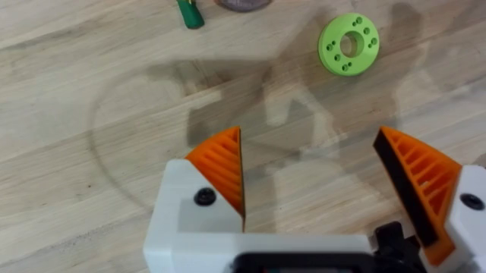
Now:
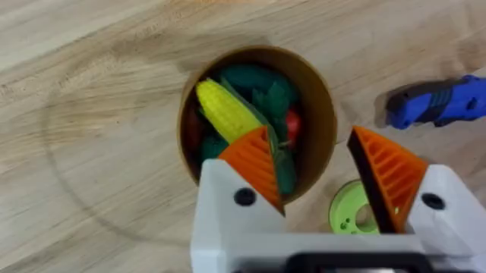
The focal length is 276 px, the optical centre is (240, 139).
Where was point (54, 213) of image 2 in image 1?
out of view
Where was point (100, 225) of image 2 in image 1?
[124, 13]
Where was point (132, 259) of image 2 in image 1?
[147, 49]
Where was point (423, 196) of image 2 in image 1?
on the gripper
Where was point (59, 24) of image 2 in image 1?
out of view
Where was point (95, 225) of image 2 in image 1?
[120, 12]
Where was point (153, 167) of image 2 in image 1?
out of view
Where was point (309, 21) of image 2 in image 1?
out of view
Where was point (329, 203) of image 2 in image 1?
[318, 33]
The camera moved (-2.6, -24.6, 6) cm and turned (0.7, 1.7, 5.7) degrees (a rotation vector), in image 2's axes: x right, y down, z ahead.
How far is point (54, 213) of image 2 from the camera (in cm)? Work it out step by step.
Same point in image 1: out of view, so can't triangulate
Depth by eye ~ 30.0 cm
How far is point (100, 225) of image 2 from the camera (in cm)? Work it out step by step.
Same point in image 1: (124, 13)
Lens distortion: small
Corrected for the turn = (124, 13) rotated by (-0.7, -1.7, -5.7) degrees = (103, 28)
Shift in y = 28 - 225 = -197 px
Pixels from centre = 28 - 139 = -111 px
Depth = (focal length * move down - pixels from centre * move ahead) / shift = (276 * (-24.6) - (-111) * 6) / (-197) = (-6789.6 - (-666)) / (-197) = -6123.6 / (-197) = 31.1 cm
